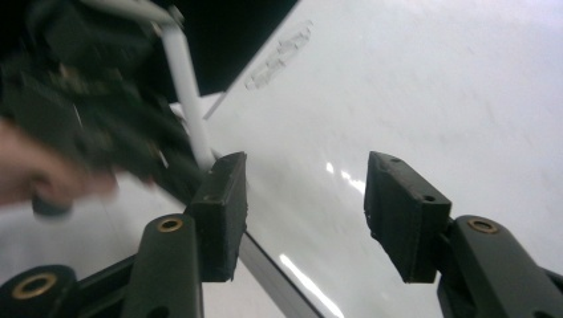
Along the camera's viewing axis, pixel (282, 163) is 27.2 centimetres out.
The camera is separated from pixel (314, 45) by 31.8 centimetres.
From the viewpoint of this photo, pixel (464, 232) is 6.6 centimetres away.
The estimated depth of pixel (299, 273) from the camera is 21.9 centimetres.
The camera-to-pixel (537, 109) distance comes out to 18.8 centimetres.
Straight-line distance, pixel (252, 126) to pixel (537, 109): 23.3 centimetres.
